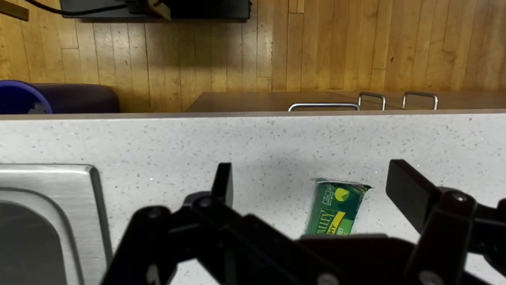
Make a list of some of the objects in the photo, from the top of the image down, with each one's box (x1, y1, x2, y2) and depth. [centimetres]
- purple trash bin: [0, 80, 120, 114], 84.6 cm
- brown drawer: [330, 91, 506, 110], 94.7 cm
- brown drawer: [186, 92, 381, 112], 90.5 cm
- stainless steel sink: [0, 164, 112, 285], 28.6 cm
- green granola bar: [306, 178, 371, 235], 28.6 cm

